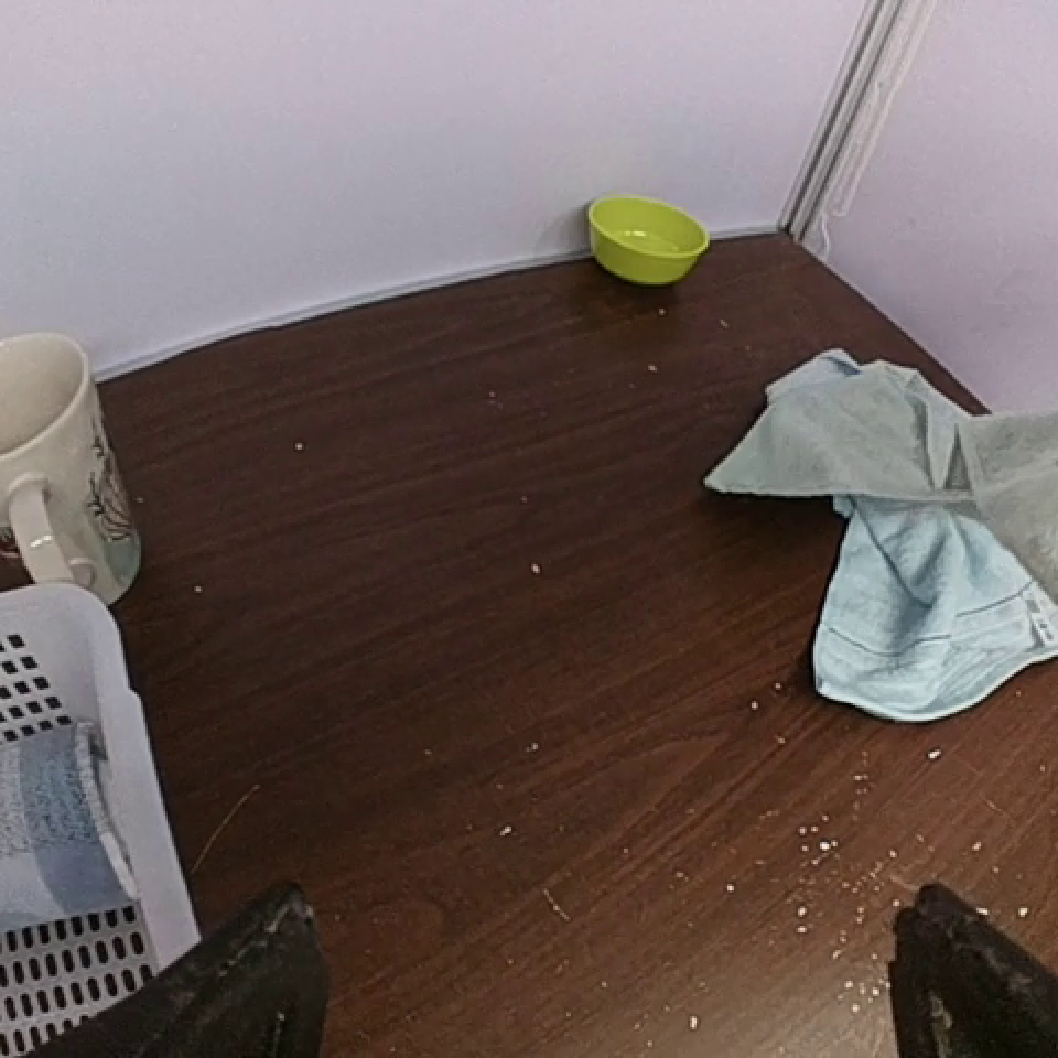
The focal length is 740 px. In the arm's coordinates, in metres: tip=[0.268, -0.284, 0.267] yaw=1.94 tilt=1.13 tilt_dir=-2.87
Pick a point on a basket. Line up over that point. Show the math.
Basket: pixel (5, 666)
Where the gripper would land: (488, 1026)
Offset right in the picture ≈ -0.234 m
Offset up in the picture ≈ 0.100 m
Picture right, in the arm's axes = (cos(yaw), sin(yaw)) = (cos(1.94), sin(1.94)) = (-0.361, 0.933)
Picture up, in the arm's axes = (-sin(yaw), cos(yaw)) = (-0.933, -0.361)
Move = offset right × picture right + offset up × picture up = -0.234 × (-0.361, 0.933) + 0.100 × (-0.933, -0.361) = (-0.009, -0.254) m
Target = tip + move = (0.268, -0.284) + (-0.009, -0.254) = (0.259, -0.538) m
Distance to move = √((-0.009)² + (-0.254)²) = 0.254 m
Already lined up (within 0.02 m)? 0.254 ≥ 0.02, so no
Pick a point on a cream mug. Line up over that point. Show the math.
Cream mug: pixel (12, 424)
Where the gripper would land: (488, 1026)
Offset right in the picture ≈ -0.289 m
Offset up in the picture ≈ 0.222 m
Picture right, in the arm's axes = (cos(yaw), sin(yaw)) = (cos(1.94), sin(1.94)) = (-0.361, 0.933)
Picture up, in the arm's axes = (-sin(yaw), cos(yaw)) = (-0.933, -0.361)
Move = offset right × picture right + offset up × picture up = -0.289 × (-0.361, 0.933) + 0.222 × (-0.933, -0.361) = (-0.103, -0.350) m
Target = tip + move = (0.268, -0.284) + (-0.103, -0.350) = (0.165, -0.634) m
Distance to move = √((-0.103)² + (-0.350)²) = 0.365 m
Already lined up (within 0.02 m)? 0.365 ≥ 0.02, so no
